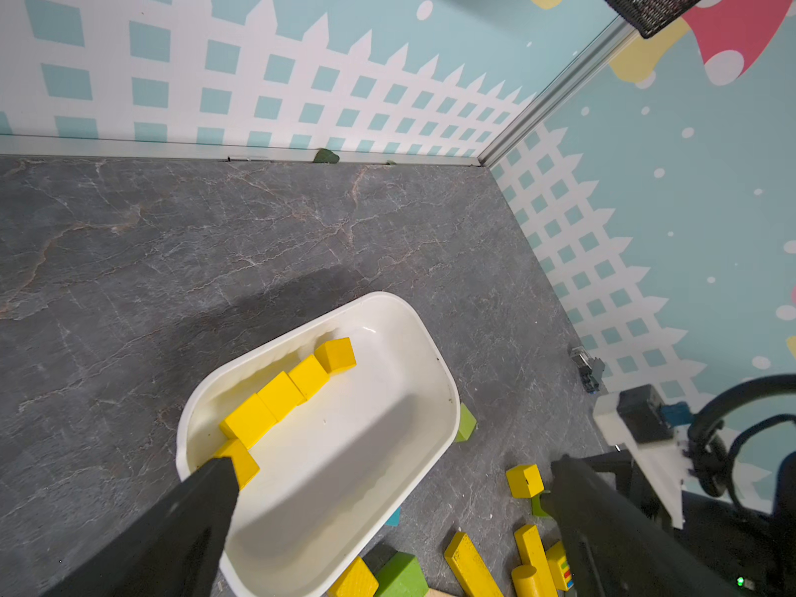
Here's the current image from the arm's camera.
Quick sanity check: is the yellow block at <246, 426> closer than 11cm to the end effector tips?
no
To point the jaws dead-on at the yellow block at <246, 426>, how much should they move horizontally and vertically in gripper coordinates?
11.6cm left / 12.4cm down
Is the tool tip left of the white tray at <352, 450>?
no
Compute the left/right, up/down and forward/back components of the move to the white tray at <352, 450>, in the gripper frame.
3.9cm left / 19.9cm down / 16.8cm forward
